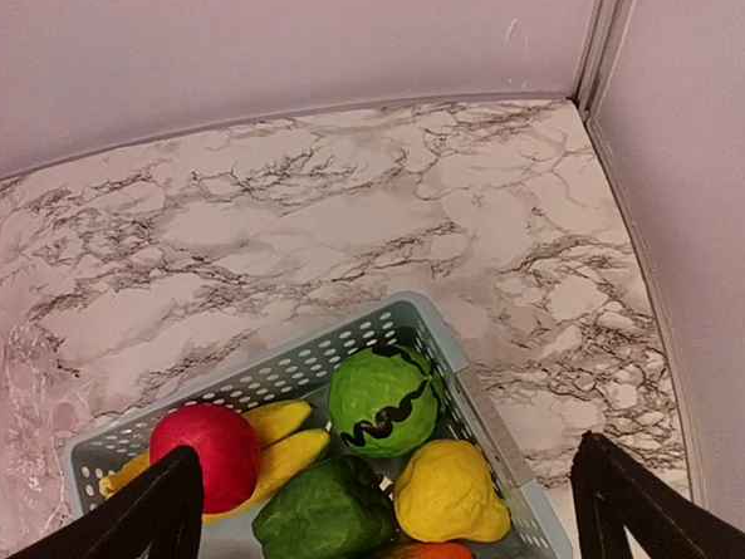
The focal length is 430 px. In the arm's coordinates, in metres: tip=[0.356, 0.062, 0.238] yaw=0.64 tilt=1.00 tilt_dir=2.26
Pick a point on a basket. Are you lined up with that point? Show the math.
Basket: pixel (297, 371)
Where the gripper would land if it went straight down: (406, 483)
Error right in the image ≈ -0.074 m
Error up in the image ≈ 0.079 m
Image right, in the arm's axes = (cos(yaw), sin(yaw)) = (cos(0.64), sin(0.64)) = (0.802, 0.597)
Image up, in the arm's axes = (-sin(yaw), cos(yaw)) = (-0.597, 0.802)
Move = error right × image right + error up × image up = -0.074 × (0.802, 0.597) + 0.079 × (-0.597, 0.802) = (-0.107, 0.019) m
Goal = tip + move = (0.356, 0.062) + (-0.107, 0.019) = (0.249, 0.081) m
Distance to move = √((-0.107)² + 0.019²) = 0.109 m
Lined up (within 0.02 m)? 0.109 ≥ 0.02, so no
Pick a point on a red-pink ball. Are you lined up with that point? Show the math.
Red-pink ball: pixel (221, 436)
Where the gripper would land if it went straight down: (406, 483)
Error right in the image ≈ -0.109 m
Error up in the image ≈ 0.025 m
Image right, in the arm's axes = (cos(yaw), sin(yaw)) = (cos(0.64), sin(0.64)) = (0.802, 0.597)
Image up, in the arm's axes = (-sin(yaw), cos(yaw)) = (-0.597, 0.802)
Move = error right × image right + error up × image up = -0.109 × (0.802, 0.597) + 0.025 × (-0.597, 0.802) = (-0.102, -0.045) m
Goal = tip + move = (0.356, 0.062) + (-0.102, -0.045) = (0.254, 0.017) m
Distance to move = √((-0.102)² + (-0.045)²) = 0.111 m
Lined up (within 0.02 m)? 0.111 ≥ 0.02, so no
